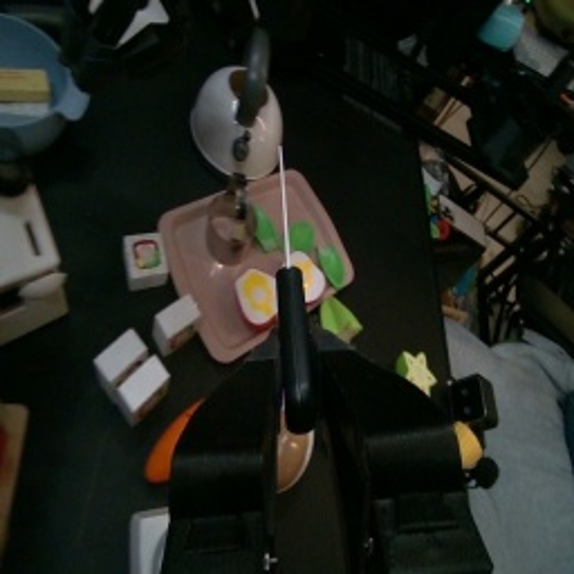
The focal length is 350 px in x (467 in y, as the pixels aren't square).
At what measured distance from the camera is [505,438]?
728 millimetres

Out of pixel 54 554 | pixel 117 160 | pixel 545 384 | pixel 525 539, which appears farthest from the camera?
pixel 545 384

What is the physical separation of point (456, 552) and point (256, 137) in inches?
16.53

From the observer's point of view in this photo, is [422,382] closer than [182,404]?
No

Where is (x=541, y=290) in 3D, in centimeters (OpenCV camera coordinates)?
(74.8, 0.1, 99.2)

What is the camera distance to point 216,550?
0.067 meters

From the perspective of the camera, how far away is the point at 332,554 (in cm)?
33.9

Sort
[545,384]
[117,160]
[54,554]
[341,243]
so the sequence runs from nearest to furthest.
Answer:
[54,554]
[117,160]
[341,243]
[545,384]

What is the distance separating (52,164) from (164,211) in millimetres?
122

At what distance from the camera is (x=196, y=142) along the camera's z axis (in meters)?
0.454

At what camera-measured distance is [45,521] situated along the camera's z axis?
0.266 metres

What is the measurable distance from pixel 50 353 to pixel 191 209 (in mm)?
185

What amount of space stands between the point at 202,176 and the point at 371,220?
264 mm

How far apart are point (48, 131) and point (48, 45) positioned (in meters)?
0.093

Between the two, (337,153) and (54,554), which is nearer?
(54,554)

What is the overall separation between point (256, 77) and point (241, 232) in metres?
0.129

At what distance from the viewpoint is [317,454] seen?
14.72 inches

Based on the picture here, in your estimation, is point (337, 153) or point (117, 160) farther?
point (337, 153)

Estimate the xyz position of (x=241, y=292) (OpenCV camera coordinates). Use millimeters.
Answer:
(-44, 2, 382)

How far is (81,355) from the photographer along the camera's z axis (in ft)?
1.045

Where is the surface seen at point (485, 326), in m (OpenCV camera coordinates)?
(0.962, 0.127, 1.631)

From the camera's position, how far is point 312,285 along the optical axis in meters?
0.420

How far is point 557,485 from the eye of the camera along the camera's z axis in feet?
2.284
